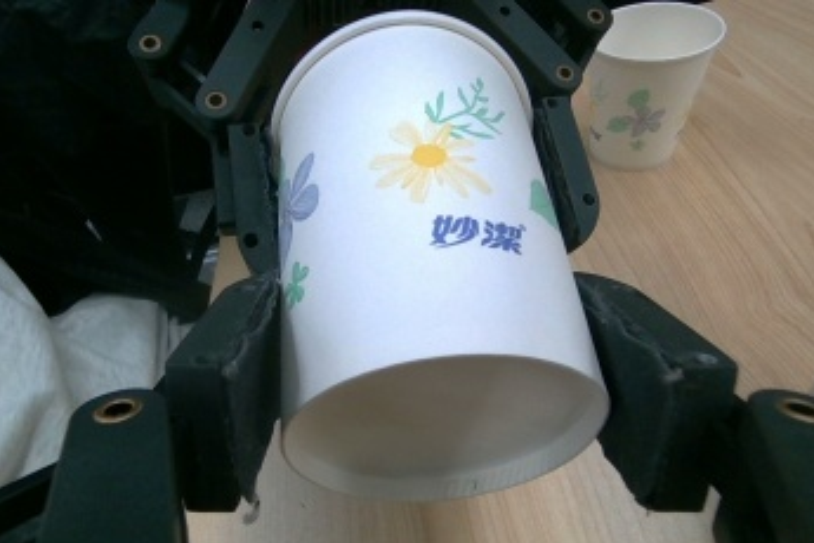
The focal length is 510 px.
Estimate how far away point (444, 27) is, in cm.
9.8
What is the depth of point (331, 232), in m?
0.079
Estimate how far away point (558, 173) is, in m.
0.129
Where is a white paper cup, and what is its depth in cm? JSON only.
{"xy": [444, 395], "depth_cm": 7.2}
